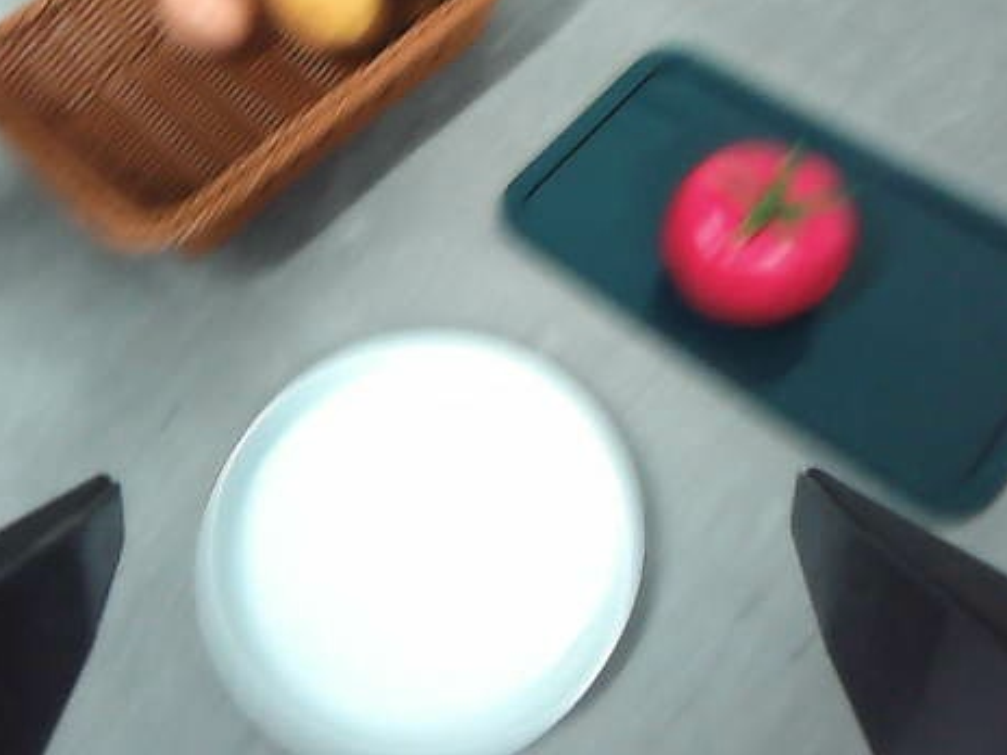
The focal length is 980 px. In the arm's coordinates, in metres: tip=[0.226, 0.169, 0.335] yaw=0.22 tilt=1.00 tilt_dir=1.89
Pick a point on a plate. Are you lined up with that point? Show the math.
Plate: pixel (422, 547)
Where the gripper would land if lowered straight down: below the picture
Error right in the picture ≈ -0.055 m
Error up in the picture ≈ 0.102 m
Picture right, in the arm's axes = (cos(yaw), sin(yaw)) = (cos(0.22), sin(0.22)) = (0.976, 0.218)
Picture up, in the arm's axes = (-sin(yaw), cos(yaw)) = (-0.218, 0.976)
Move = error right * picture right + error up * picture up = -0.055 * (0.976, 0.218) + 0.102 * (-0.218, 0.976) = (-0.076, 0.088) m
Target = tip + move = (0.226, 0.169) + (-0.076, 0.088) = (0.150, 0.257) m
Length of the move = sqrt((-0.076)^2 + 0.088^2) = 0.116 m
Lined up (within 0.02 m)? 0.116 >= 0.02, so no
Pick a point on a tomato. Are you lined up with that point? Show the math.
Tomato: pixel (758, 233)
Where the gripper would land if lowered straight down: below the picture
Error right in the picture ≈ 0.099 m
Error up in the picture ≈ 0.214 m
Picture right, in the arm's axes = (cos(yaw), sin(yaw)) = (cos(0.22), sin(0.22)) = (0.976, 0.218)
Picture up, in the arm's axes = (-sin(yaw), cos(yaw)) = (-0.218, 0.976)
Move = error right * picture right + error up * picture up = 0.099 * (0.976, 0.218) + 0.214 * (-0.218, 0.976) = (0.050, 0.230) m
Target = tip + move = (0.226, 0.169) + (0.050, 0.230) = (0.276, 0.399) m
Length of the move = sqrt(0.050^2 + 0.230^2) = 0.235 m
Lined up (within 0.02 m)? 0.235 >= 0.02, so no
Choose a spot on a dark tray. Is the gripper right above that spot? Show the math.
Dark tray: pixel (955, 330)
Where the gripper would land if lowered straight down: below the picture
Error right in the picture ≈ 0.194 m
Error up in the picture ≈ 0.197 m
Picture right, in the arm's axes = (cos(yaw), sin(yaw)) = (cos(0.22), sin(0.22)) = (0.976, 0.218)
Picture up, in the arm's axes = (-sin(yaw), cos(yaw)) = (-0.218, 0.976)
Move = error right * picture right + error up * picture up = 0.194 * (0.976, 0.218) + 0.197 * (-0.218, 0.976) = (0.146, 0.235) m
Target = tip + move = (0.226, 0.169) + (0.146, 0.235) = (0.372, 0.404) m
Length of the move = sqrt(0.146^2 + 0.235^2) = 0.277 m
Lined up (within 0.02 m)? 0.277 >= 0.02, so no
